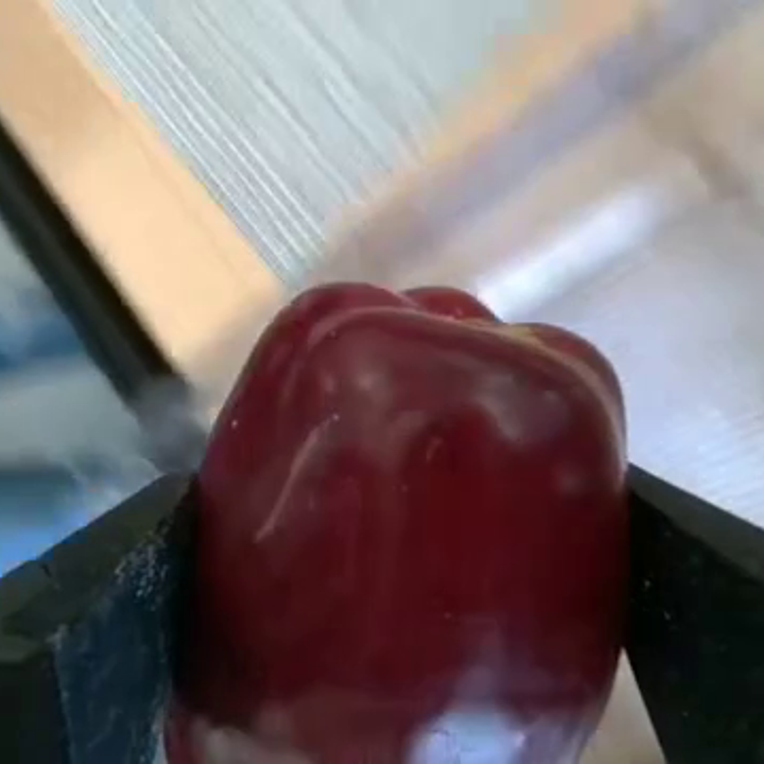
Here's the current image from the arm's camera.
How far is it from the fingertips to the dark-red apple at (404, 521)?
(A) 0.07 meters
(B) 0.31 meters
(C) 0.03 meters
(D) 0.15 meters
C

